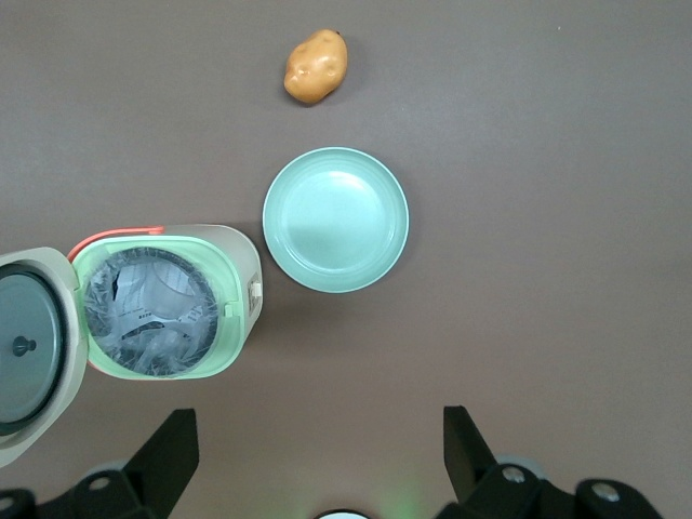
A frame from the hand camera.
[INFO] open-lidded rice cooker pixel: (168, 308)
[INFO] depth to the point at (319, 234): 59.2 centimeters.
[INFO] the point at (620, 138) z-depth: 57.3 centimeters.
